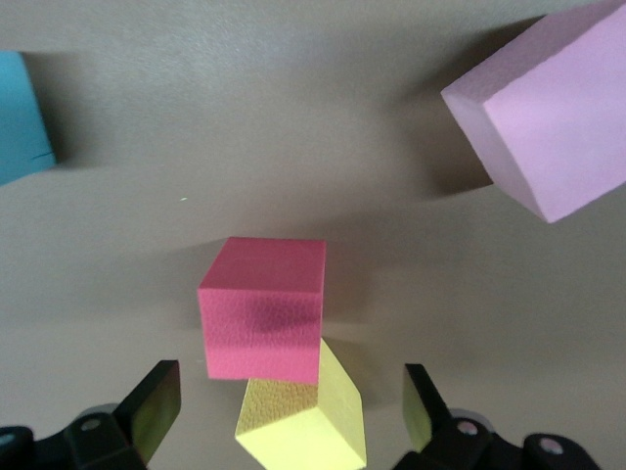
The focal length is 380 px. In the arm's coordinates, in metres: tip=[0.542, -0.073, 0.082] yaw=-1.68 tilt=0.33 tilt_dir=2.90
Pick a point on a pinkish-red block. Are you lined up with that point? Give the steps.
Pinkish-red block: at (263, 307)
Spot straight below the gripper: (297, 337)
Offset right in the image ≈ -0.016 m
Offset up in the image ≈ 0.018 m
Image right, in the arm's axes = (cos(yaw), sin(yaw)) = (cos(-1.68), sin(-1.68)) = (-0.109, -0.994)
Image up, in the arm's axes = (-sin(yaw), cos(yaw)) = (0.994, -0.109)
Move = offset right × image right + offset up × image up = -0.016 × (-0.109, -0.994) + 0.018 × (0.994, -0.109) = (0.020, 0.014) m
Goal = tip + move = (0.542, -0.073) + (0.020, 0.014) = (0.562, -0.059) m
Distance to move = √(0.020² + 0.014²) = 0.024 m
Lined up (within 0.02 m)? 0.024 ≥ 0.02, so no
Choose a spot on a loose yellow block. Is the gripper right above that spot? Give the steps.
Loose yellow block: at (303, 422)
Spot straight below the gripper: (297, 337)
Offset right in the image ≈ 0.000 m
Offset up in the image ≈ -0.062 m
Image right, in the arm's axes = (cos(yaw), sin(yaw)) = (cos(-1.68), sin(-1.68)) = (-0.109, -0.994)
Image up, in the arm's axes = (-sin(yaw), cos(yaw)) = (0.994, -0.109)
Move = offset right × image right + offset up × image up = 0.000 × (-0.109, -0.994) + (-0.062) × (0.994, -0.109) = (-0.062, 0.007) m
Goal = tip + move = (0.542, -0.073) + (-0.062, 0.007) = (0.480, -0.066) m
Distance to move = √((-0.062)² + 0.007²) = 0.062 m
Lined up (within 0.02 m)? 0.062 ≥ 0.02, so no
